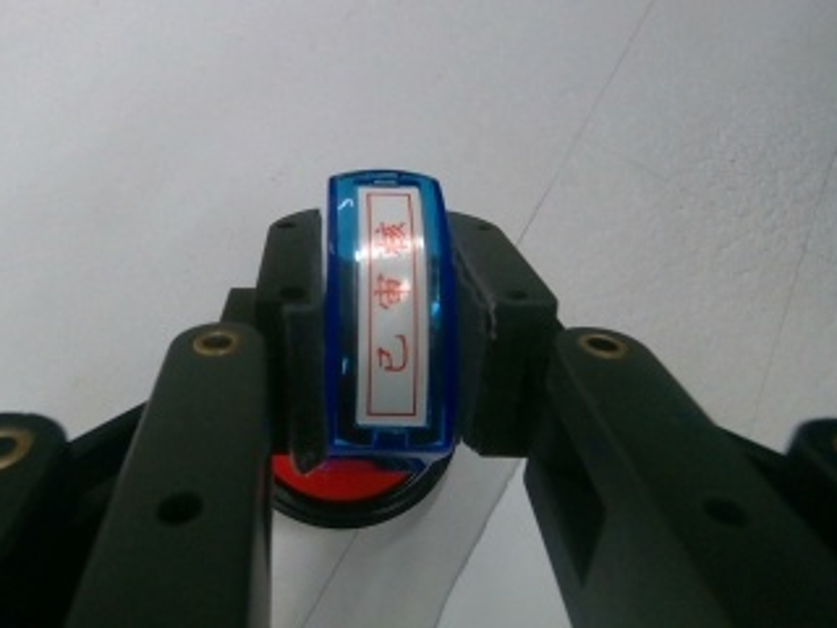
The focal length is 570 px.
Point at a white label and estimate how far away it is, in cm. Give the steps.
Position in the image: (391, 391)
Opposite edges: (391, 425), (394, 190)
Span in the image = √((394 - 391)² + (425 - 190)²) = 235 px
Physical span ≈ 4.3 cm
Depth = focal length · physical span / span in the image = 570 · 4.3 / 235 = 10.4 cm
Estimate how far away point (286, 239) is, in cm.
10.4
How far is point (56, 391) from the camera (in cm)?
17.1
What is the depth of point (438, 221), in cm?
10.3
